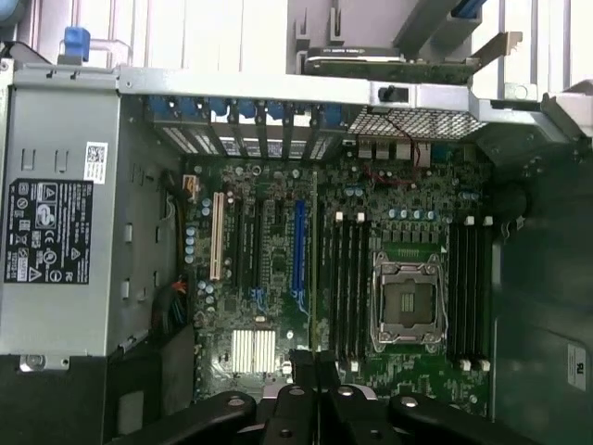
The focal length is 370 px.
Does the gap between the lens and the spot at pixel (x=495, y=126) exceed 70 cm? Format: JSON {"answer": false}
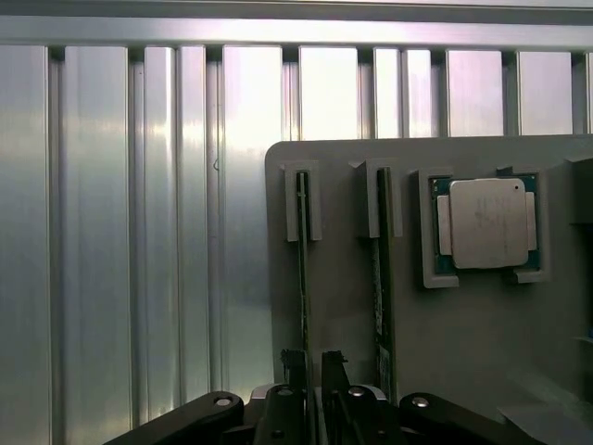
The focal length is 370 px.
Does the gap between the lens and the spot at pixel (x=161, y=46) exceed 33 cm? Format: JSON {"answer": false}
